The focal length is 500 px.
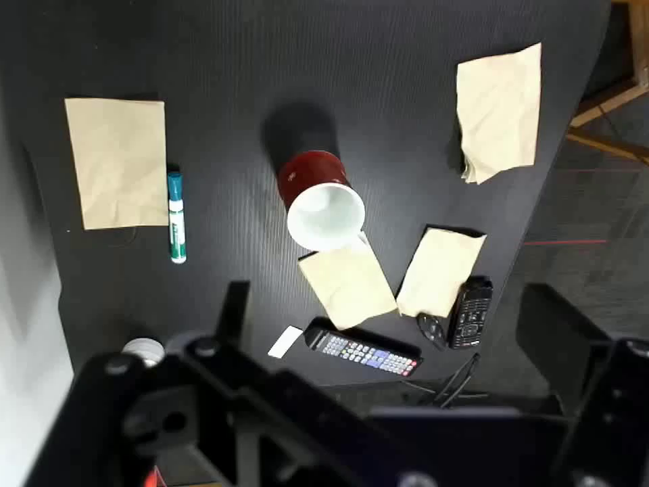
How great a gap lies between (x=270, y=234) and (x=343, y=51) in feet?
0.851

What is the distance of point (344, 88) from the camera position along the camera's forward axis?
1.965ft

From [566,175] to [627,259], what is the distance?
585 millimetres

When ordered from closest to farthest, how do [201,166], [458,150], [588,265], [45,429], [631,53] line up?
[201,166]
[458,150]
[45,429]
[631,53]
[588,265]

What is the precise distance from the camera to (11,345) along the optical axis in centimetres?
78.3

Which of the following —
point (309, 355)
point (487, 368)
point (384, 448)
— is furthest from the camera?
point (487, 368)

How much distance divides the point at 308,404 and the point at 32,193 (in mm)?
922

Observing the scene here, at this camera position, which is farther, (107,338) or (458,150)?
(107,338)

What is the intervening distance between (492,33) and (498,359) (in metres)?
2.079

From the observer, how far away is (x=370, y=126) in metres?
0.634

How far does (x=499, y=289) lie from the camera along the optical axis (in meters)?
0.846

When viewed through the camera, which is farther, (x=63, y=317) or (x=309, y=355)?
(x=309, y=355)

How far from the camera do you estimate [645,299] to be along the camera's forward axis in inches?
92.39

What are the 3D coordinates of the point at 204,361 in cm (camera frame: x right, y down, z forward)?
(-2.7, 2.6, 10.9)

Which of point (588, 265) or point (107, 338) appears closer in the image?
point (107, 338)

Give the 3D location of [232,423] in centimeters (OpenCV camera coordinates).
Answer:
(-1.8, 3.6, 9.8)

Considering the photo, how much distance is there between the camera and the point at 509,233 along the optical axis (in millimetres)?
779

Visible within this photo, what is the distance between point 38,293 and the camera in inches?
34.92

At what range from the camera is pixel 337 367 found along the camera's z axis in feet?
2.899

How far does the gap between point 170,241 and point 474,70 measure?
17.62 inches

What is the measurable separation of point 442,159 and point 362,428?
0.635 meters

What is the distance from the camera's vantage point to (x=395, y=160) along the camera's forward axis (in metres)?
0.668

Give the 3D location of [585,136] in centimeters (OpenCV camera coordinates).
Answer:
(76.7, -31.6, 152.5)
